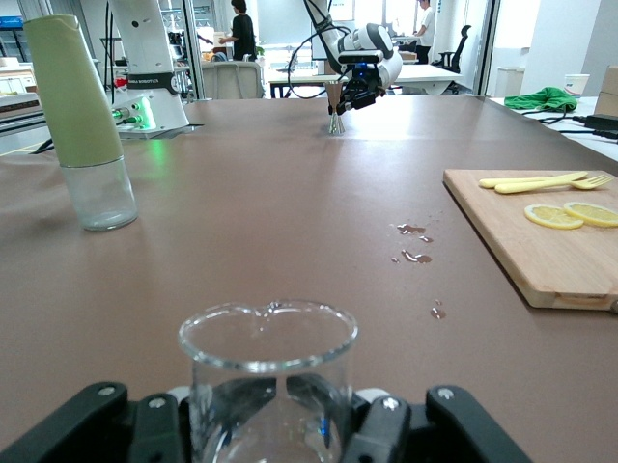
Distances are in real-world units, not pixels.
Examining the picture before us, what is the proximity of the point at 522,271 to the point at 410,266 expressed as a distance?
3.83 inches

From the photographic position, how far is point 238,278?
1.176 ft

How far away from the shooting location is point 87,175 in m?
0.433

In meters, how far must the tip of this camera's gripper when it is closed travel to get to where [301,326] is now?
0.021

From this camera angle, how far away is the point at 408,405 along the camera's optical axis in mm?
113

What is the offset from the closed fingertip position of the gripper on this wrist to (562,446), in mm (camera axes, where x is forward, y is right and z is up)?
(37, 147, -56)

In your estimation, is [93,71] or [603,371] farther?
[93,71]

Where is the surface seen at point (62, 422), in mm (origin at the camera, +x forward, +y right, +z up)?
(89, -60, -46)

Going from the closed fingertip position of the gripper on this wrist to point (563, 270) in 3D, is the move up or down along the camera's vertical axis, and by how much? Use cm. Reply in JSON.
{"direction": "up", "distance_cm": 2.7}

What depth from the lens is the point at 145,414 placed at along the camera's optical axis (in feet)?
0.343

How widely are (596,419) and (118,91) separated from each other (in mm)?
1097

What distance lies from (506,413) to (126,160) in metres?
0.779

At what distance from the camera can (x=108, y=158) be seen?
0.440 metres

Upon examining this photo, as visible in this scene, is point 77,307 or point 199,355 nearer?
point 199,355

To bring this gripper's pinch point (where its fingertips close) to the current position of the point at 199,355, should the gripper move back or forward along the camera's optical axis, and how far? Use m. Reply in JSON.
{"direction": "back", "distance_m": 0.052}

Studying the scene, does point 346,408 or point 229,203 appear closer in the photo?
point 346,408

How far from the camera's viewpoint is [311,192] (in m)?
0.563

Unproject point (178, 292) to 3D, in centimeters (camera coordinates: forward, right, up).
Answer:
(34.0, -12.2, -5.4)

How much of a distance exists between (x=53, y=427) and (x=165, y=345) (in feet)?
0.666

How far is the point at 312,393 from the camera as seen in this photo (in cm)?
11.4

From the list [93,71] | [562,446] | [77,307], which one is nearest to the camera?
[562,446]

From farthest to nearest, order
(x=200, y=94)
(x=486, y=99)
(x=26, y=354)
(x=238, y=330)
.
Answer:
(x=200, y=94), (x=486, y=99), (x=26, y=354), (x=238, y=330)

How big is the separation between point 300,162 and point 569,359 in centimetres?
54.4

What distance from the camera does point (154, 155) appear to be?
79.0 cm

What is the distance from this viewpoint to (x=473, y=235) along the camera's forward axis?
1.382 ft

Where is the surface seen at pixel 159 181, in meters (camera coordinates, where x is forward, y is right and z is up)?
(0.632, -0.258, 0.088)

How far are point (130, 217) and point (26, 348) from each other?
0.230m
